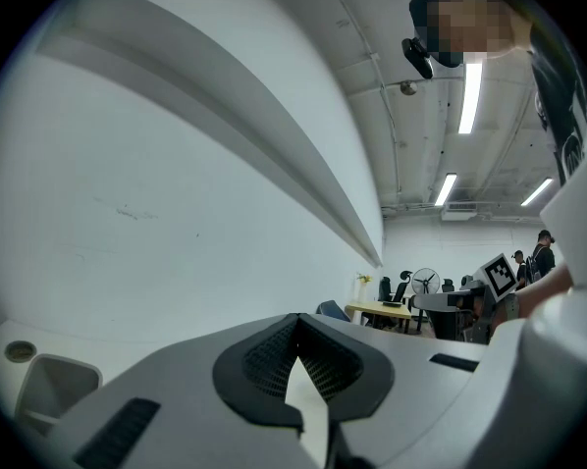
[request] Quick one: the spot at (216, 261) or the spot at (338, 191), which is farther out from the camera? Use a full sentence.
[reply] Depth comparison of the spot at (338, 191) and the spot at (216, 261): the farther is the spot at (338, 191).
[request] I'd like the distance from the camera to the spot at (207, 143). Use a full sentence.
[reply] From the viewpoint of this photo, the spot at (207, 143) is 37.9 centimeters away.
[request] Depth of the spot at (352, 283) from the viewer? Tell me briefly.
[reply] The depth at the spot at (352, 283) is 165.9 centimeters.
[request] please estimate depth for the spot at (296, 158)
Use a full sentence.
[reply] The spot at (296, 158) has a depth from the camera of 66.4 centimeters.
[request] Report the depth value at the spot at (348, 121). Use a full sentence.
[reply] The z-distance from the camera to the spot at (348, 121) is 132.5 centimeters.
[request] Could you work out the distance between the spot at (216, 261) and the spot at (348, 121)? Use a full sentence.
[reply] Measured point to point, the spot at (216, 261) and the spot at (348, 121) are 180.2 centimeters apart.
